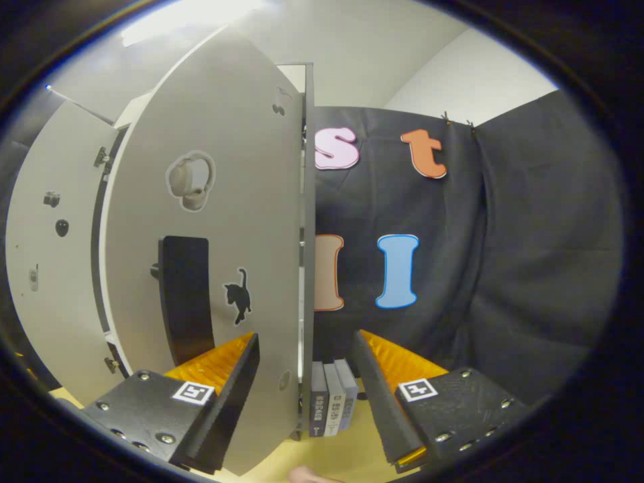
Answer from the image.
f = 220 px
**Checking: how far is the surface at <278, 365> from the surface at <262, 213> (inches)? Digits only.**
9.5

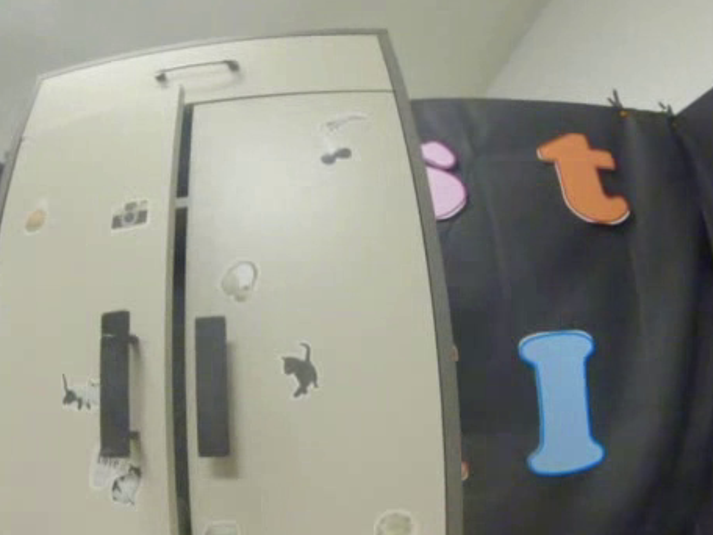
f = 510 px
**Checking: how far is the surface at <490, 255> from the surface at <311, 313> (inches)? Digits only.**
25.0

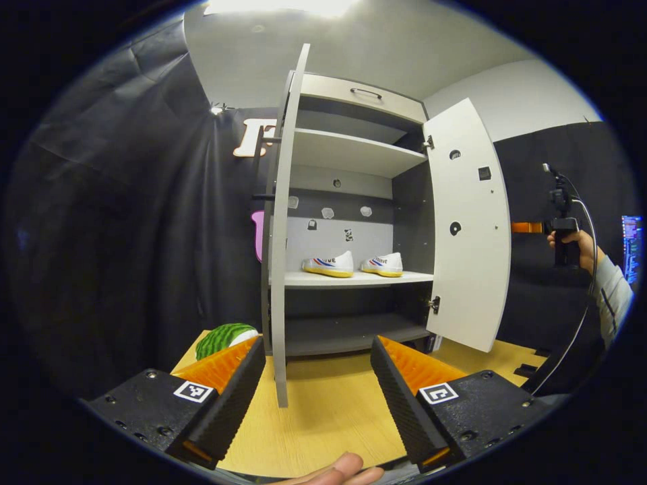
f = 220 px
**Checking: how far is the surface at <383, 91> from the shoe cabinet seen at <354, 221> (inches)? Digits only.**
23.0

